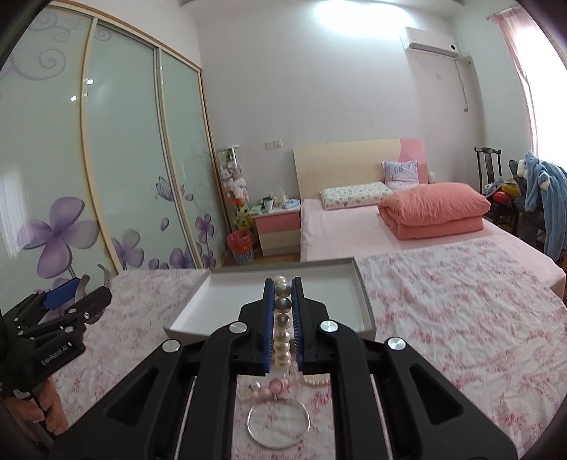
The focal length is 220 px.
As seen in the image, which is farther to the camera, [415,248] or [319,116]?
[319,116]

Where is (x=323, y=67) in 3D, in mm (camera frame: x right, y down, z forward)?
(426, -1741, 1846)

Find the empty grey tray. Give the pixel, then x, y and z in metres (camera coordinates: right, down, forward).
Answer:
[363,301], at (0.128, 0.113, 0.319)

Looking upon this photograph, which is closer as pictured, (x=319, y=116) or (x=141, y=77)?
(x=141, y=77)

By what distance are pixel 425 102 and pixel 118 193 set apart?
3010 millimetres

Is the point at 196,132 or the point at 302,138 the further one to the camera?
the point at 302,138

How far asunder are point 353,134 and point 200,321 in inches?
89.28

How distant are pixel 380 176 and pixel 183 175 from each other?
1.92 meters

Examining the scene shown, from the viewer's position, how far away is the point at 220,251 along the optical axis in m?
2.25

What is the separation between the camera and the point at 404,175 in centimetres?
194.4

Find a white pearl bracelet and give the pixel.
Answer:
[282,327]

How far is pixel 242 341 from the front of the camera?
0.07 m

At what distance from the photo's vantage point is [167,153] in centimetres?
144.7

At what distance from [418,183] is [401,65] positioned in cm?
142.9

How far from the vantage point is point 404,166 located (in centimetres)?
194.8

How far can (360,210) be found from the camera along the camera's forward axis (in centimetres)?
169.2

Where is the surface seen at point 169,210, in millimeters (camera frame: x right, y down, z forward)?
(-849, -144, 1478)

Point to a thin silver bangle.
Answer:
[279,423]

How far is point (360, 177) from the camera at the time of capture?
214.3cm

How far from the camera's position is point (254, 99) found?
2.04m
